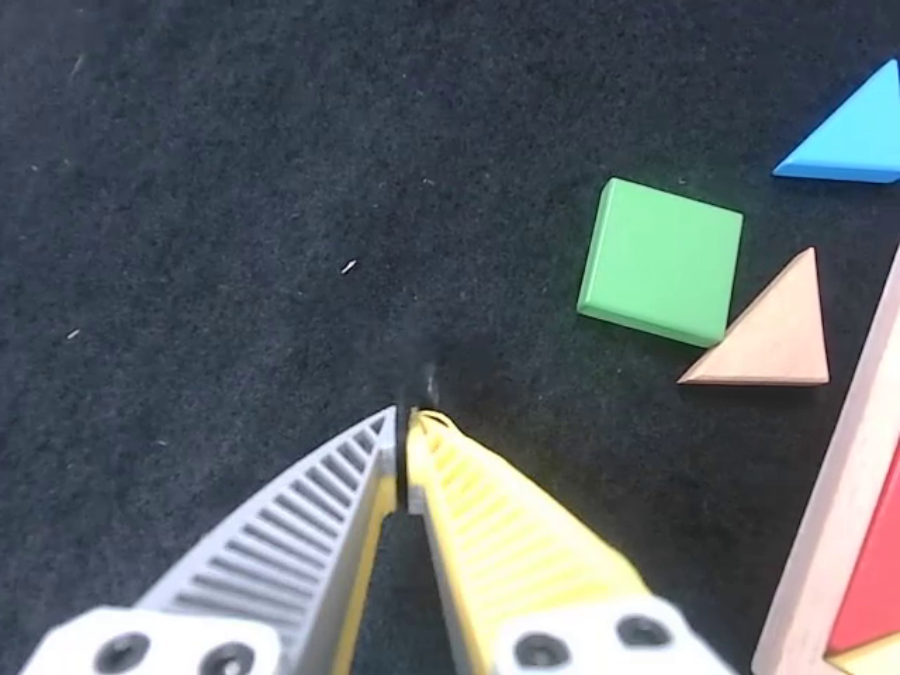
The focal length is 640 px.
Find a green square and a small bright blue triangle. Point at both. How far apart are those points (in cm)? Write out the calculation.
Green square: at (664, 249), depth ≈ 15.6 cm
Small bright blue triangle: at (854, 146), depth ≈ 16.6 cm
Difference across the image ≈ 6.0 cm
Depth difference = 16.6 - 15.6 = 1.0 cm
Distance = √(difference across the image² + depth difference²) = √(6.0² + 1.0²) = 6.1 cm
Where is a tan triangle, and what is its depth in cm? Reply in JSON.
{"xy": [774, 345], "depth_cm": 15.4}
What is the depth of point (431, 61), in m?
0.17
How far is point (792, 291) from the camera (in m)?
0.16
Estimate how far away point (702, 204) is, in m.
0.16
